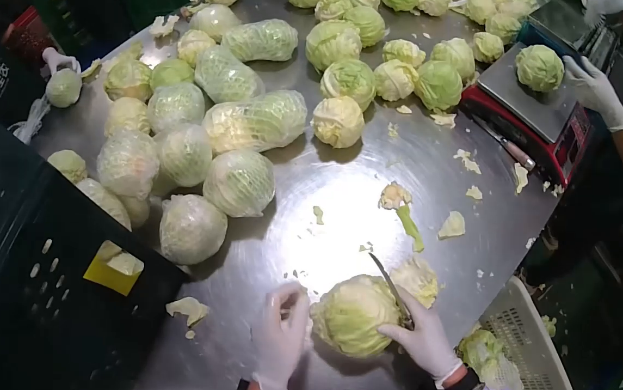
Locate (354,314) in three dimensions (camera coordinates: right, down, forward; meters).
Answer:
(0.057, 0.159, 0.424)

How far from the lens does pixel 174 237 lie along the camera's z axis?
51.2 centimetres

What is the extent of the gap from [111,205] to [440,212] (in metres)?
0.602

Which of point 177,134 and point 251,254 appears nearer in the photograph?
point 177,134

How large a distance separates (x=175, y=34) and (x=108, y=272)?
2.727 feet

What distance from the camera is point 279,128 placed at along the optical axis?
620 mm

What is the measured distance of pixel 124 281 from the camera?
0.423 metres

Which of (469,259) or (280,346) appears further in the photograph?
(469,259)

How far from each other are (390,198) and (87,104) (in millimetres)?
925

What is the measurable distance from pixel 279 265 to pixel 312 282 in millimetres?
70

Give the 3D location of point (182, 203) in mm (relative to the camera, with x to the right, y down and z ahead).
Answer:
(-218, 11, 536)

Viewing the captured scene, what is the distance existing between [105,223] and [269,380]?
1.105 feet

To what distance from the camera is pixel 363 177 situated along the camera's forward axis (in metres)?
0.661

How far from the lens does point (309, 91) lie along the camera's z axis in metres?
0.863

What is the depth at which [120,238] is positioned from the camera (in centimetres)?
44.9

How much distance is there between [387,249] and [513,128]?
1.371 feet

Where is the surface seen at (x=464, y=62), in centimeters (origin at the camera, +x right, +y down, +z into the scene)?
(35.9, -32.3, 69.2)

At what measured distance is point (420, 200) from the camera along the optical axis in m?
0.633

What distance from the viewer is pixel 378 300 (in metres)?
0.440

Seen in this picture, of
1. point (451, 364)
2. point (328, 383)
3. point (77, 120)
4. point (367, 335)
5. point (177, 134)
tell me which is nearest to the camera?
point (451, 364)

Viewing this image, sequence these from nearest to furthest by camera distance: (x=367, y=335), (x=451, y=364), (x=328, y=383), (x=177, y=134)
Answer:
(x=451, y=364) → (x=367, y=335) → (x=328, y=383) → (x=177, y=134)

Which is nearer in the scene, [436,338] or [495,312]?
[436,338]

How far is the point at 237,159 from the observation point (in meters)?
0.552
